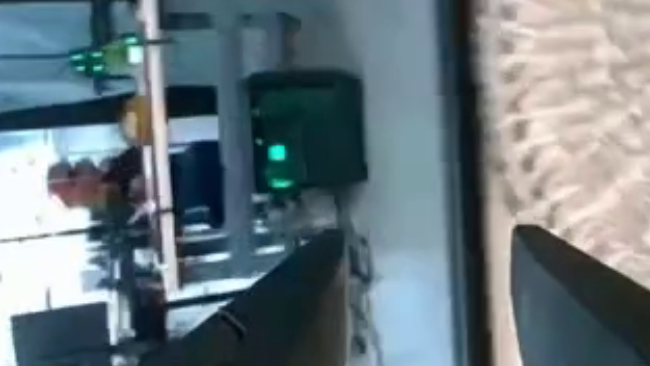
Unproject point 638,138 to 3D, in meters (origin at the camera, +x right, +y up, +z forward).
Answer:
(0.135, 0.019, 0.280)

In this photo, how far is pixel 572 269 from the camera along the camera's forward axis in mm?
87

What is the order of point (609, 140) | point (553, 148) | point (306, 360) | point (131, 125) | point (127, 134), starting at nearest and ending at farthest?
point (306, 360) → point (609, 140) → point (553, 148) → point (131, 125) → point (127, 134)

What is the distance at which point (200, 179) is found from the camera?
287.1 centimetres

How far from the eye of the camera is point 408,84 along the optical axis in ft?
7.777

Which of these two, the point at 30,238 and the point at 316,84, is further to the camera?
the point at 30,238

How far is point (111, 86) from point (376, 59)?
4.331ft

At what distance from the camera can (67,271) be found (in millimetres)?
3550

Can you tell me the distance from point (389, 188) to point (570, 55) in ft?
7.641

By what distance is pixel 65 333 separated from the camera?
301.3 centimetres

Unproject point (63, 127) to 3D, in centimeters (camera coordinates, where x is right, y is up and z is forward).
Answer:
(-128.4, 27.7, 339.5)

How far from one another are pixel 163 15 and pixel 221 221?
860mm

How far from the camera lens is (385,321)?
2.849 m

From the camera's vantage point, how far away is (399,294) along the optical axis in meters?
2.676

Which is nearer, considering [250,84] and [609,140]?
[609,140]

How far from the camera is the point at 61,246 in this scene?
353.8 cm

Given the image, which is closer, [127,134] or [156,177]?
[156,177]

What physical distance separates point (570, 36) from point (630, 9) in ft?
0.136

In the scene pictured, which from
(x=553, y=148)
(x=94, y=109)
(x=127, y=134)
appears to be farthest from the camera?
(x=94, y=109)

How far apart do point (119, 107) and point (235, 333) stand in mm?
3312

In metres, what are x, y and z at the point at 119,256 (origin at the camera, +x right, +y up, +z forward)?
(-0.918, -0.326, 3.115)

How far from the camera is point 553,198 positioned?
1.121 feet

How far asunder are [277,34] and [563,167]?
9.317ft
